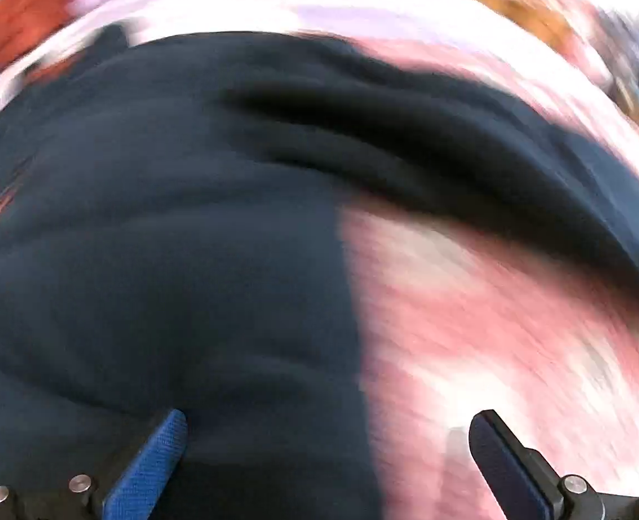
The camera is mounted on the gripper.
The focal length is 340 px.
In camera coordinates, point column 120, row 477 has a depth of 59 mm.
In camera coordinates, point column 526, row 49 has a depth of 526 mm.
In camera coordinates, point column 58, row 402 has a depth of 95 mm.
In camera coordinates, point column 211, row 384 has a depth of 106 mm.
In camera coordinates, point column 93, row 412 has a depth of 97 mm.
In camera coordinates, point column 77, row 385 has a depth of 101 mm.
